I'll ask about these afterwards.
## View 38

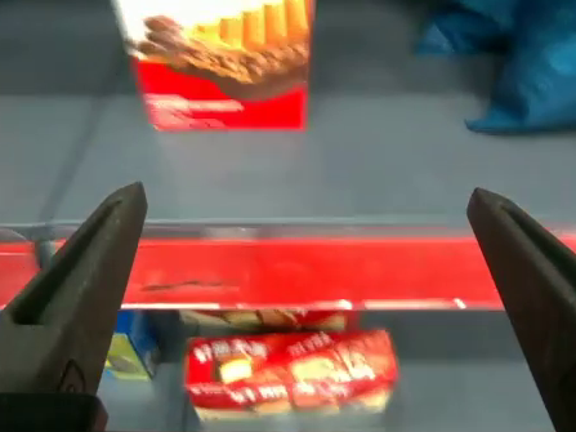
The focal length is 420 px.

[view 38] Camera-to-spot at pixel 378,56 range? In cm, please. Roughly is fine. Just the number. 35
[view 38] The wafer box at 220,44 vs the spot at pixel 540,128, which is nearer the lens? wafer box at 220,44
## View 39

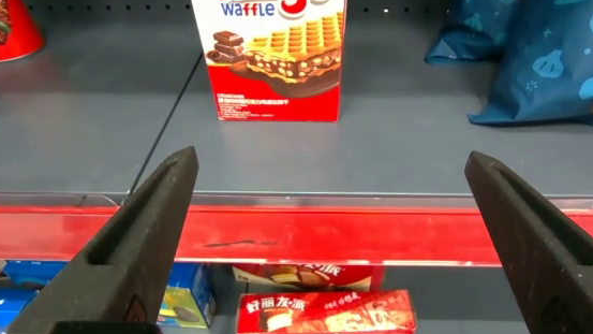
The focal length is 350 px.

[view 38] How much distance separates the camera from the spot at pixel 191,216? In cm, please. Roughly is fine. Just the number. 22
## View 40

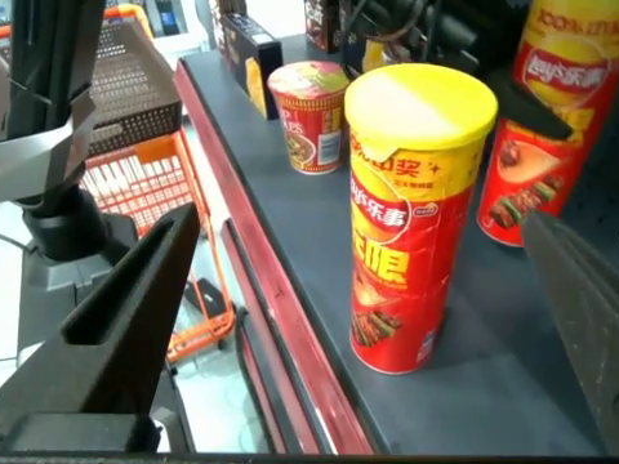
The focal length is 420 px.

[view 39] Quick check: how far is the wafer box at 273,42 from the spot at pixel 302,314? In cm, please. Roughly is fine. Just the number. 38
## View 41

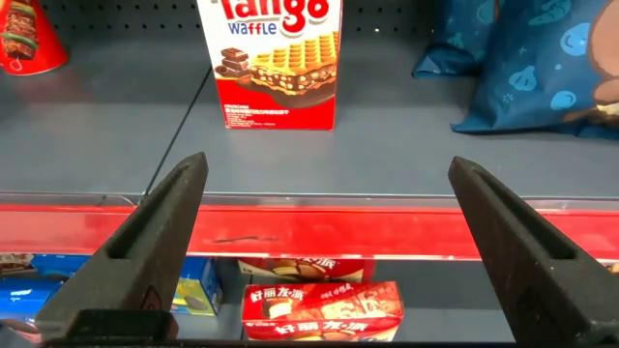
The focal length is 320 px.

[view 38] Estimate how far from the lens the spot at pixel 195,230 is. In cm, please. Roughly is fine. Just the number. 22
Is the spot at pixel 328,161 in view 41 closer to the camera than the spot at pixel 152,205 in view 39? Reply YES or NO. NO
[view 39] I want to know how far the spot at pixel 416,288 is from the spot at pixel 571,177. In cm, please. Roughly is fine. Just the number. 43
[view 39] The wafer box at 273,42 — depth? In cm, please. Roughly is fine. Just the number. 24
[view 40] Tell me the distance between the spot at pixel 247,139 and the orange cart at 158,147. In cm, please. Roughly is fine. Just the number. 31
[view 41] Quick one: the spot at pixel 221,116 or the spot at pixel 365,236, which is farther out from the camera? spot at pixel 221,116
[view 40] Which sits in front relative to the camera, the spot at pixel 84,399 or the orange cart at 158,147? spot at pixel 84,399
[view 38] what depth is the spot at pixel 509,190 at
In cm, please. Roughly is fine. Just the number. 24
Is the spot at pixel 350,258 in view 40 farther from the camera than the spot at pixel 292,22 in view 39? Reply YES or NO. YES
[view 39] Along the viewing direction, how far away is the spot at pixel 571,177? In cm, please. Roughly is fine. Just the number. 23
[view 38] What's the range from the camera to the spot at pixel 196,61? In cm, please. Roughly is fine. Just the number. 24
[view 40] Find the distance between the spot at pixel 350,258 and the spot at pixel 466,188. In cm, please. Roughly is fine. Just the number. 23
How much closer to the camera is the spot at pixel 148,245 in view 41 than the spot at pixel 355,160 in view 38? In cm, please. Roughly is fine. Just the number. 18
